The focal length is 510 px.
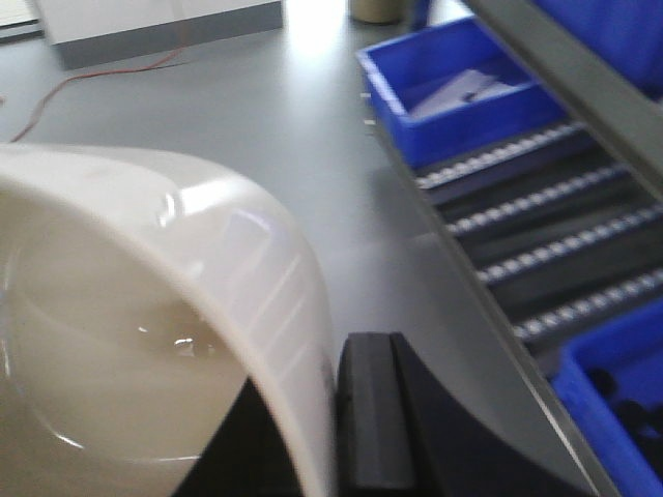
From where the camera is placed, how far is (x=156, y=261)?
0.08 metres

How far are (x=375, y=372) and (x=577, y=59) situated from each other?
0.68 meters

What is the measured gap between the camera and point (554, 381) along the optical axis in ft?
2.67

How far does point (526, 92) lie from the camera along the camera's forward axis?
1.13 meters

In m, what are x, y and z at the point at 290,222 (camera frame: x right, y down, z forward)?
(-0.011, -0.002, 0.136)

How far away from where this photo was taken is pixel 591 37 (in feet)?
2.10

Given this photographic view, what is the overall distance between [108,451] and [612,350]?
86.7 cm

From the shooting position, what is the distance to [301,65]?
2.27 metres

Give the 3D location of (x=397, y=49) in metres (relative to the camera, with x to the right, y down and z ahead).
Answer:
(0.176, -0.484, 1.363)

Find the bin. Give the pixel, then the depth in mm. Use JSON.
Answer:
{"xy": [454, 133], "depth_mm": 1149}

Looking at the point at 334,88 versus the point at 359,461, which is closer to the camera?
the point at 359,461

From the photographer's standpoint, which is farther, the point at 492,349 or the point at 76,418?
the point at 492,349

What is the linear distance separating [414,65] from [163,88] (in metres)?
1.25

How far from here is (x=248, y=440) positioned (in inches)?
3.08

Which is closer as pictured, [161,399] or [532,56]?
[161,399]

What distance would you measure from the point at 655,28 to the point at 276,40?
82.59 inches

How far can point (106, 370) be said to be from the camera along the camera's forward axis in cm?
17.3

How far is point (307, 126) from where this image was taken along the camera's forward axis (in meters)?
1.98
